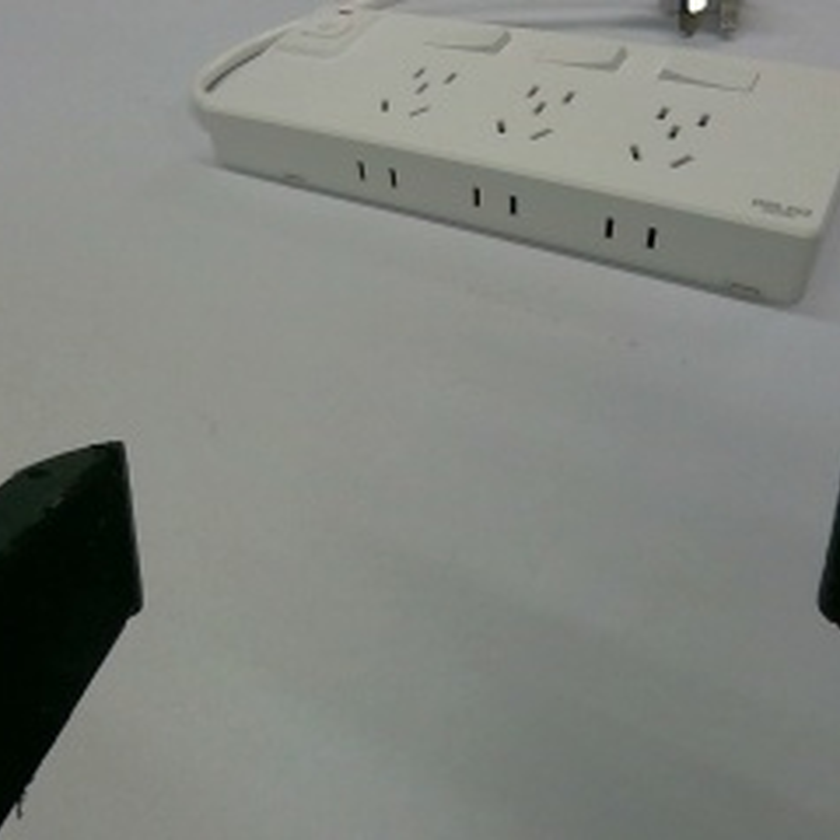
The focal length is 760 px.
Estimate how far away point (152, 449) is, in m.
0.208
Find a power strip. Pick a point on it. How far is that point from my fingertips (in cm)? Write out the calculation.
Where the fingertips would meet: pixel (468, 463), depth ~ 11.2 cm
Power strip: pixel (642, 155), depth ~ 22.5 cm
Ahead = object depth - fingertip depth = 22.5 - 11.2 = 11.3 cm
Right of the fingertips ~ 6.1 cm
Down from the fingertips ~ -8.5 cm
Total distance = sqrt(ahead**2 + right**2 + down**2) = sqrt(11.3**2 + 6.1**2 + (-8.5)**2) = 15.4 cm
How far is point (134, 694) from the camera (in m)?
0.164
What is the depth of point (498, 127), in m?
0.246
